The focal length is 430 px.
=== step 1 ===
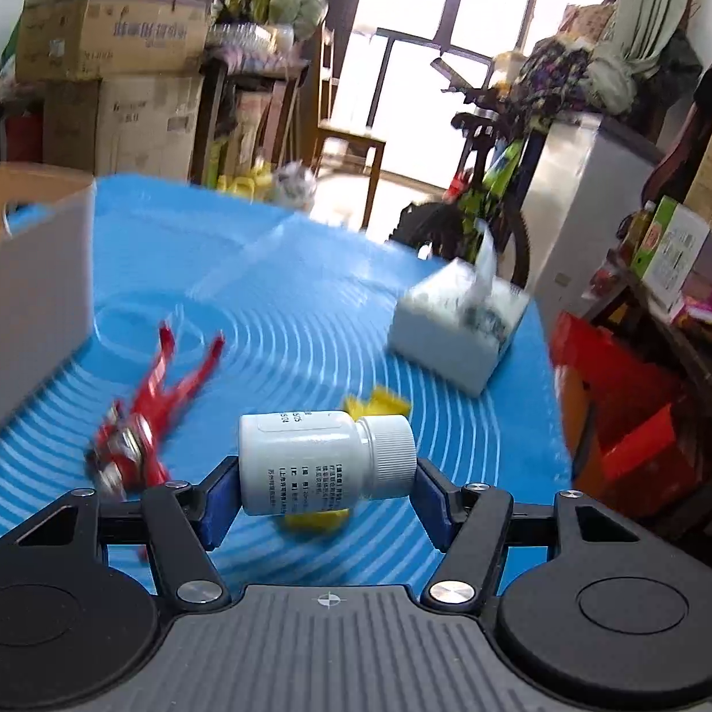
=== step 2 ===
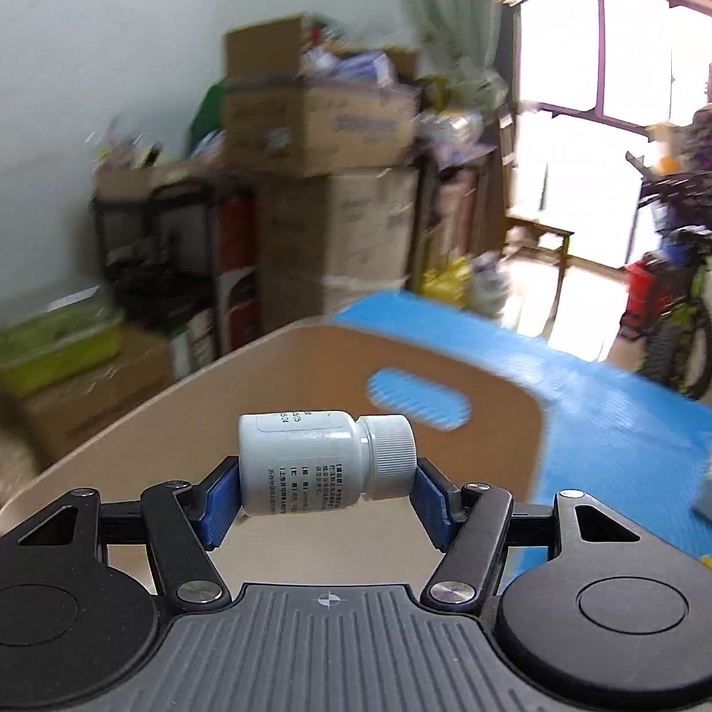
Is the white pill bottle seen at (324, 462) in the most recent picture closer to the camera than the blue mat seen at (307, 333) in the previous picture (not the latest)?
Yes.

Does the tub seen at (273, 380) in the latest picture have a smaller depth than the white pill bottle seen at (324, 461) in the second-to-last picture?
No.

